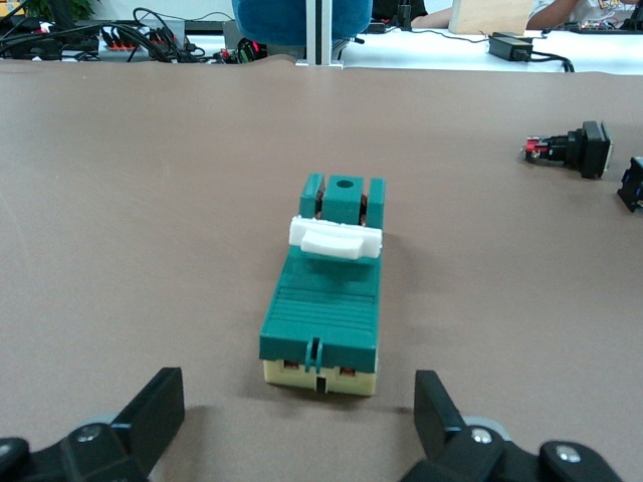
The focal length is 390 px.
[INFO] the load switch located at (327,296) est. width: 4 cm
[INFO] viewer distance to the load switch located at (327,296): 16 cm
